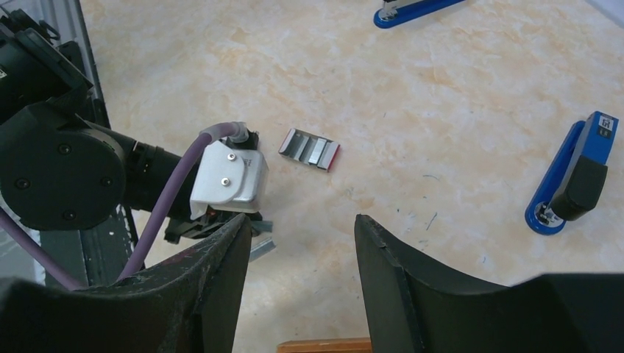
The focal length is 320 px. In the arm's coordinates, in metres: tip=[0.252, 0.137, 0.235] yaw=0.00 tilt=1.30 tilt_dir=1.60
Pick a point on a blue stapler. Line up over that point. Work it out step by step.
Blue stapler: at (566, 196)
Spot straight below the gripper: (330, 281)
Offset right in the image: about 0.226 m
Offset up in the image: about 0.063 m
Image right, in the arm's axes = (cos(yaw), sin(yaw)) = (cos(0.00), sin(0.00)) = (1.000, 0.000)
Image up, in the arm's axes = (-sin(yaw), cos(yaw)) = (0.000, 1.000)
Move = offset right * image right + offset up * image up = 0.226 * (1.000, 0.000) + 0.063 * (0.000, 1.000) = (0.226, 0.063) m
Goal = tip + move = (0.252, 0.137) + (0.226, 0.063) = (0.478, 0.200) m
Distance to move = sqrt(0.226^2 + 0.063^2) = 0.235 m
Lined up already (within 0.02 m)? 0.235 >= 0.02, so no
